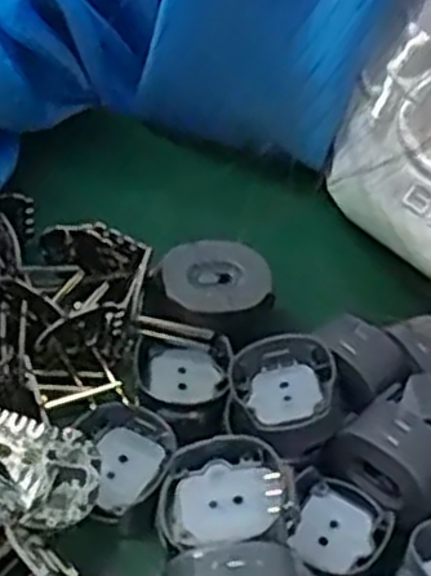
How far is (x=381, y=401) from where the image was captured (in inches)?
8.33

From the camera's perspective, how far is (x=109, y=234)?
0.24 metres

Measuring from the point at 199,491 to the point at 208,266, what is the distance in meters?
0.07

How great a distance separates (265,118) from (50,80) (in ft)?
0.23

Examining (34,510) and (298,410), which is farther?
(298,410)

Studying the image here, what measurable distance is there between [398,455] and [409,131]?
8.5cm

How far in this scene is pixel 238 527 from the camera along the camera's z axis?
0.613 feet

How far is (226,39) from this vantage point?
0.27m

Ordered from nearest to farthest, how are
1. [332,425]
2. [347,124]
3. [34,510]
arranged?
1. [34,510]
2. [332,425]
3. [347,124]

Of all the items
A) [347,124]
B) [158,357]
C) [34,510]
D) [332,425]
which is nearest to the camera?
[34,510]

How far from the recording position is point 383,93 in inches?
9.37

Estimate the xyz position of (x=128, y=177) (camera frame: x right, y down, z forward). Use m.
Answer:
(-0.028, -0.035, 0.296)

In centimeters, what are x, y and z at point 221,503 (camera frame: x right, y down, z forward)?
(0.1, 4.6, 19.1)

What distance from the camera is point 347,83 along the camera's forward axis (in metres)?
0.25

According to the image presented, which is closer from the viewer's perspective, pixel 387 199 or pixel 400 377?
pixel 400 377

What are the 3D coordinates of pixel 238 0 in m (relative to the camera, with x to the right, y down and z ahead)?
(0.006, -0.078, 0.252)

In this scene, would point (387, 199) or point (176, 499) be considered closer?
point (176, 499)

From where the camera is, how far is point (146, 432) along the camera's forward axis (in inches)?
8.47

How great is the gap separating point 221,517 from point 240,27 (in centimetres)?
14.0

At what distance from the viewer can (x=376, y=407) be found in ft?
0.69

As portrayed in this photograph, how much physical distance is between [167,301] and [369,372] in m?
0.05

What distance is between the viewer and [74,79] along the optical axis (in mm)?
305

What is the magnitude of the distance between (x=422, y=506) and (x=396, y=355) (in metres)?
0.04
